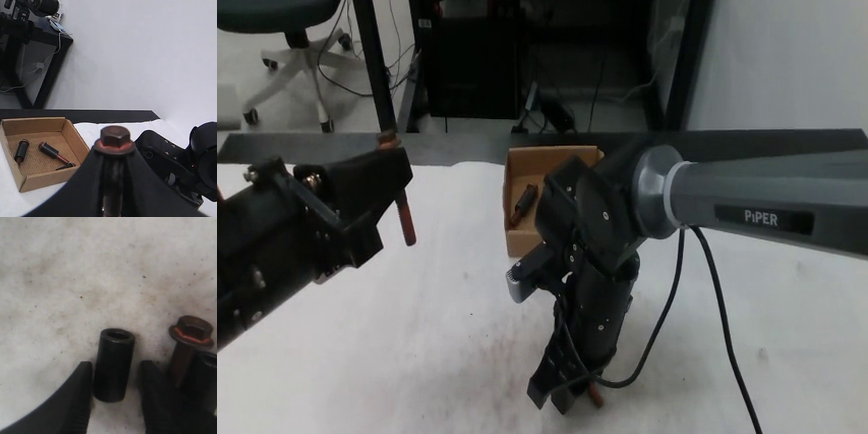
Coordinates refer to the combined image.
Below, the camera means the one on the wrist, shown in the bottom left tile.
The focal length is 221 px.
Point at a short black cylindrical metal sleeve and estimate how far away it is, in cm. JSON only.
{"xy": [115, 352], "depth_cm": 10.2}
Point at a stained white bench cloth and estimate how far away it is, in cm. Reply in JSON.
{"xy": [40, 285], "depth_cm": 11.6}
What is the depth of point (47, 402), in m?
0.077
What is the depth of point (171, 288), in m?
0.106
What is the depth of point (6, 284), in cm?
11.9
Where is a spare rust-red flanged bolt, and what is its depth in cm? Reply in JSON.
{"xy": [190, 335], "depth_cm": 9.5}
